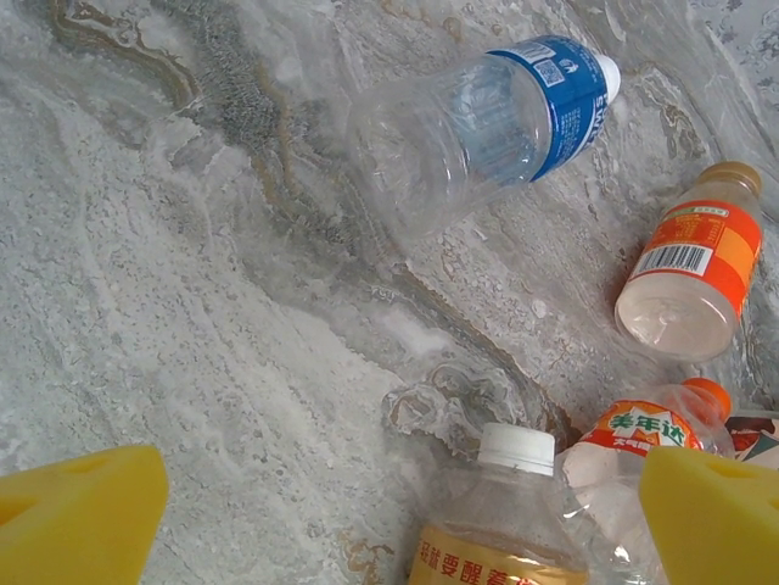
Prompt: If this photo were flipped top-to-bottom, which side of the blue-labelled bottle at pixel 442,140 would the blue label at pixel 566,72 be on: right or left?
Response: right

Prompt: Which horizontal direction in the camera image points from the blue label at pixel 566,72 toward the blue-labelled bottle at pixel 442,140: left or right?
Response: left

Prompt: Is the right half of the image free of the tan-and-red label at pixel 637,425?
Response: no

